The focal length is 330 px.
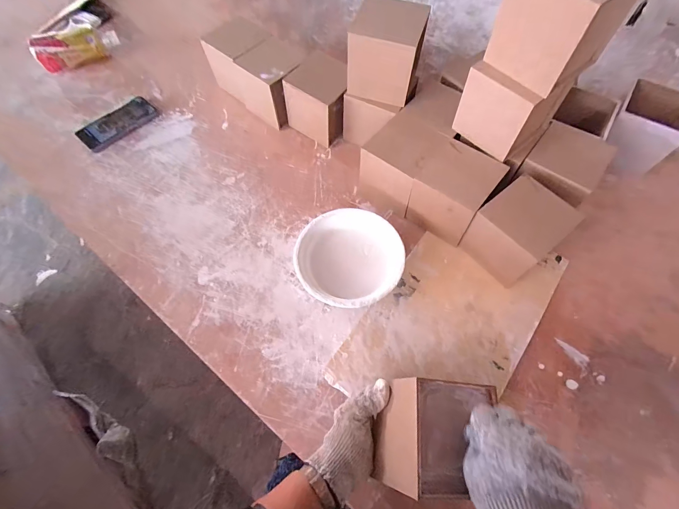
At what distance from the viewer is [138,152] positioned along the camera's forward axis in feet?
2.29

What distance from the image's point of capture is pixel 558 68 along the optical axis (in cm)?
40.0

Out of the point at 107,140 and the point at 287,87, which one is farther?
the point at 107,140

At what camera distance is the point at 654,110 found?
610 mm

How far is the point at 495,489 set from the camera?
10.46 inches

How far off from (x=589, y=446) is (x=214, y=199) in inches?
28.35

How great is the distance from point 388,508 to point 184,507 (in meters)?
0.97

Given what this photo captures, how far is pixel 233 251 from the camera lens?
1.937 ft

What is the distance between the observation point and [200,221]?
0.62 m

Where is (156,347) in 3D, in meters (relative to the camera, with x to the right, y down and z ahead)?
(-0.676, 0.346, 1.227)

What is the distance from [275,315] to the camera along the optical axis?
1.750 feet

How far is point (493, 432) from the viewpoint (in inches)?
11.35

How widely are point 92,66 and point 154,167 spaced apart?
38.4 centimetres

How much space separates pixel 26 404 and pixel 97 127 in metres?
0.99

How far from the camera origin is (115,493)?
3.405 ft

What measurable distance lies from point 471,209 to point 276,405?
1.349 ft

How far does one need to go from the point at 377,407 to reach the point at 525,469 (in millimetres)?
167

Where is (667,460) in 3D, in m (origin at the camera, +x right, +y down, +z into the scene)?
(0.443, 0.278, 0.427)

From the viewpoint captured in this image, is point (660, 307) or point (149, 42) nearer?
point (660, 307)

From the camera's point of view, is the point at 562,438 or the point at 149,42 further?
the point at 149,42

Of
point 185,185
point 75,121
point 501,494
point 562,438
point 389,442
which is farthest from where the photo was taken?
point 75,121

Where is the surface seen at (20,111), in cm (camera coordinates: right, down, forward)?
(-74.6, -33.6, 78.7)

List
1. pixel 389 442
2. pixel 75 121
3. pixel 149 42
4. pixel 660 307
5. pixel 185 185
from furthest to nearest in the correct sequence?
pixel 149 42, pixel 75 121, pixel 185 185, pixel 660 307, pixel 389 442
